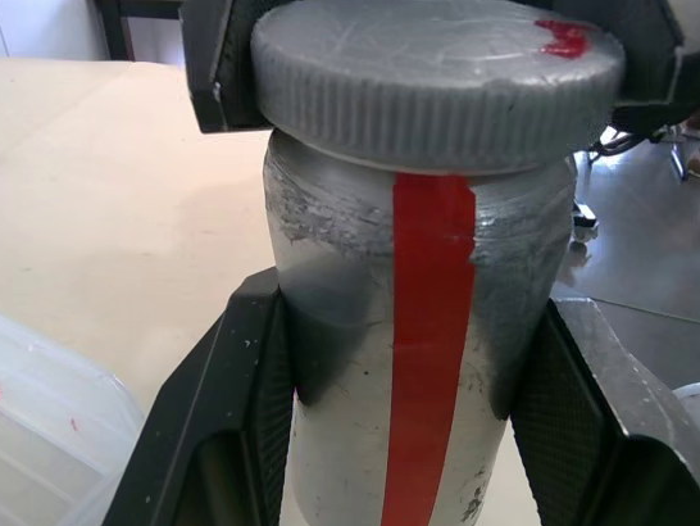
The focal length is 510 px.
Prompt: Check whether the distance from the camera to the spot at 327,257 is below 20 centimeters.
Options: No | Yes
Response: Yes

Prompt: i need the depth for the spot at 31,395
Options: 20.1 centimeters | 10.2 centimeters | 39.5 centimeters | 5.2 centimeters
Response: 20.1 centimeters

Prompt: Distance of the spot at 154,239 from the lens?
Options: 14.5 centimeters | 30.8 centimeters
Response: 30.8 centimeters

